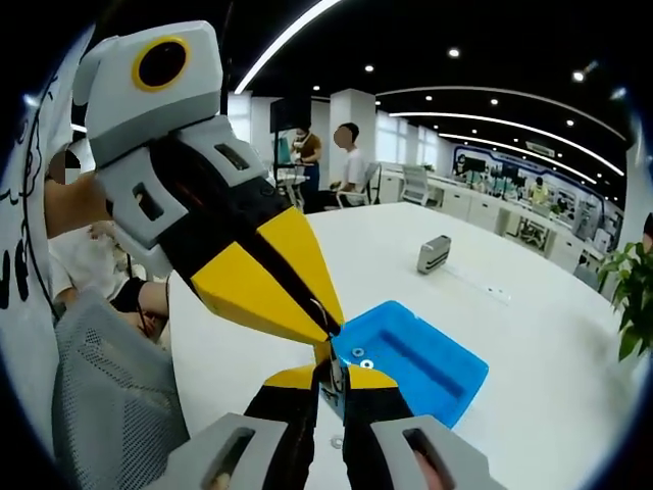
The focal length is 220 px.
Operator: What distance separates the spot at (335,285) from the thin grey tweezers at (334,375)?
Options: 7 inches | 13 inches
Robot: 13 inches
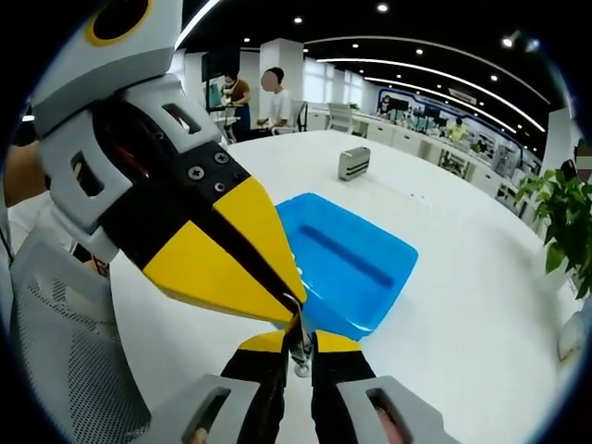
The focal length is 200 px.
Operator: What distance separates the tweezers at (298,341) from the blue container at (347,254)?
Options: 4 inches | 2 inches | 7 inches
Robot: 7 inches
